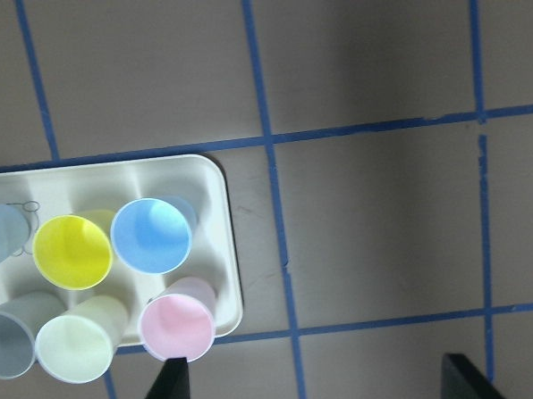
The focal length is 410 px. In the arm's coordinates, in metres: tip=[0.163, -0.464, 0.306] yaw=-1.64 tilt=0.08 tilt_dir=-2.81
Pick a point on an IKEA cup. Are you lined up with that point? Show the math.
IKEA cup: pixel (175, 326)
Spot straight below the gripper: (284, 216)
Error right in the image ≈ -0.118 m
Error up in the image ≈ -0.105 m
Image right, in the arm's axes = (cos(yaw), sin(yaw)) = (cos(-1.64), sin(-1.64)) = (-0.069, -0.998)
Image up, in the arm's axes = (-sin(yaw), cos(yaw)) = (0.998, -0.069)
Move = error right · image right + error up · image up = -0.118 · (-0.069, -0.998) + (-0.105) · (0.998, -0.069) = (-0.097, 0.125) m
Goal = tip + move = (0.163, -0.464) + (-0.097, 0.125) = (0.066, -0.339) m
Length of the move = √((-0.097)² + 0.125²) = 0.158 m
Lined up (within 0.02 m)? 0.158 ≥ 0.02, so no
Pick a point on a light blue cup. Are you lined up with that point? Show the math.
Light blue cup: pixel (151, 228)
Spot straight below the gripper: (284, 216)
Error right in the image ≈ -0.141 m
Error up in the image ≈ -0.004 m
Image right, in the arm's axes = (cos(yaw), sin(yaw)) = (cos(-1.64), sin(-1.64)) = (-0.069, -0.998)
Image up, in the arm's axes = (-sin(yaw), cos(yaw)) = (0.998, -0.069)
Move = error right · image right + error up · image up = -0.141 · (-0.069, -0.998) + (-0.004) · (0.998, -0.069) = (0.006, 0.141) m
Goal = tip + move = (0.163, -0.464) + (0.006, 0.141) = (0.169, -0.323) m
Length of the move = √(0.006² + 0.141²) = 0.141 m
Lined up (within 0.02 m)? 0.141 ≥ 0.02, so no
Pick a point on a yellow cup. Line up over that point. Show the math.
Yellow cup: pixel (72, 245)
Spot straight below the gripper: (284, 216)
Error right in the image ≈ -0.225 m
Error up in the image ≈ -0.020 m
Image right, in the arm's axes = (cos(yaw), sin(yaw)) = (cos(-1.64), sin(-1.64)) = (-0.069, -0.998)
Image up, in the arm's axes = (-sin(yaw), cos(yaw)) = (0.998, -0.069)
Move = error right · image right + error up · image up = -0.225 · (-0.069, -0.998) + (-0.020) · (0.998, -0.069) = (-0.004, 0.226) m
Goal = tip + move = (0.163, -0.464) + (-0.004, 0.226) = (0.159, -0.238) m
Length of the move = √((-0.004)² + 0.226²) = 0.226 m
Already lined up (within 0.02 m)? 0.226 ≥ 0.02, so no
